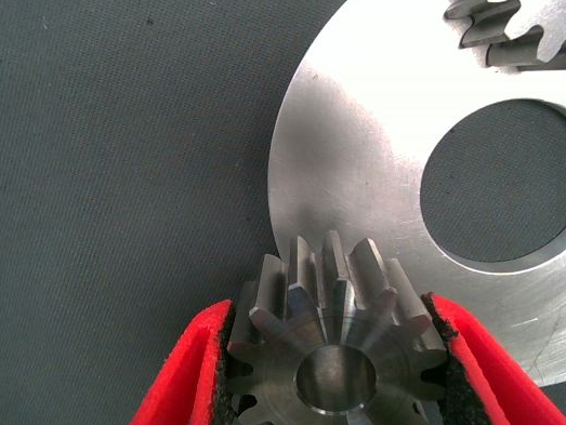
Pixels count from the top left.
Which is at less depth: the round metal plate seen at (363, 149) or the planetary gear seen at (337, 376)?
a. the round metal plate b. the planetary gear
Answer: b
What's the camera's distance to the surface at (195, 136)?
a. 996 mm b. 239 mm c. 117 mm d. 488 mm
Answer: c
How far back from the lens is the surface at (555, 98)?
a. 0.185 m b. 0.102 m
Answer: b
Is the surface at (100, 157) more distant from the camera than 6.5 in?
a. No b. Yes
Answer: a
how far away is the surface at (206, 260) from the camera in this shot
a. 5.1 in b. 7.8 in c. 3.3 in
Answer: a
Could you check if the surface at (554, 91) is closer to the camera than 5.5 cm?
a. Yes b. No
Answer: b
